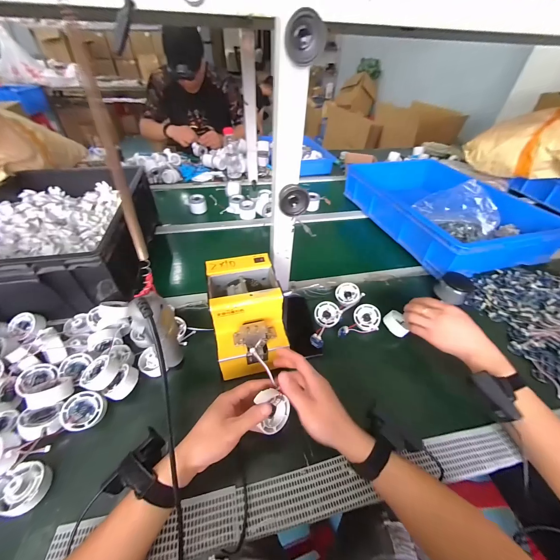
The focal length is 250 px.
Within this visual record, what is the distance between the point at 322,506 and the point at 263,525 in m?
0.081

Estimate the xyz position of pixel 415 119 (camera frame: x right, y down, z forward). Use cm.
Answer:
(108.4, -127.8, 199.0)

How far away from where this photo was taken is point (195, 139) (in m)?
1.253

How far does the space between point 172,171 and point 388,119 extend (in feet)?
6.690

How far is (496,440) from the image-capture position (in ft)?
1.324

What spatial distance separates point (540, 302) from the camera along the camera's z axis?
0.604 m

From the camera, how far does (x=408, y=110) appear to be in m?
2.038

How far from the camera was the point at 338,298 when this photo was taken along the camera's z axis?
0.599 metres

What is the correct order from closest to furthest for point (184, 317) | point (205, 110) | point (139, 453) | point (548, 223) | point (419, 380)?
point (139, 453), point (419, 380), point (184, 317), point (548, 223), point (205, 110)

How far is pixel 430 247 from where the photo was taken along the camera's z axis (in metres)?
0.679

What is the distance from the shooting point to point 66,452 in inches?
14.74

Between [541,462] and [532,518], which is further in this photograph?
[532,518]

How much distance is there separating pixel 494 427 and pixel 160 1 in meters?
0.770

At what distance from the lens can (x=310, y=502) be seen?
343 millimetres

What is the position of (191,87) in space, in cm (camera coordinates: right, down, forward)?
(-43.5, -94.8, 123.9)

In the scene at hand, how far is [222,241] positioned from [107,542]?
2168 millimetres

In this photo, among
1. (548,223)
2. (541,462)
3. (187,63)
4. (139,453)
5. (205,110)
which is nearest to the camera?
(139,453)

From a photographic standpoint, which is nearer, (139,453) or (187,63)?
(139,453)

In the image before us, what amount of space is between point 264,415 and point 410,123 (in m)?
2.505

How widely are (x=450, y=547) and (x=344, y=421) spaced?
0.573 ft

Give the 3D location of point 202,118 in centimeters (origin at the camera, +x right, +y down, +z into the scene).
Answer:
(-42.9, -89.4, 139.0)

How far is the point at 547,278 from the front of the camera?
0.661 metres

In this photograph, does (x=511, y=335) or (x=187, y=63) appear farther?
(x=187, y=63)
